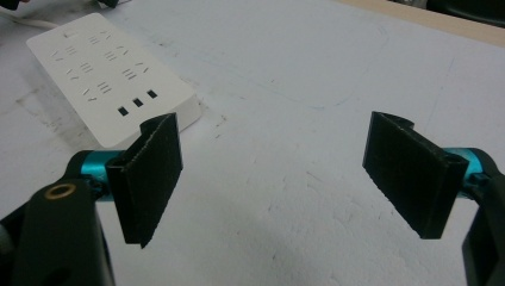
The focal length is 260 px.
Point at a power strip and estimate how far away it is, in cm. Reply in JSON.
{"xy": [107, 77], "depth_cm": 24.3}
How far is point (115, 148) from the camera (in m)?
0.194
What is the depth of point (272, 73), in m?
0.277
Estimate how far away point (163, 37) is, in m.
0.331
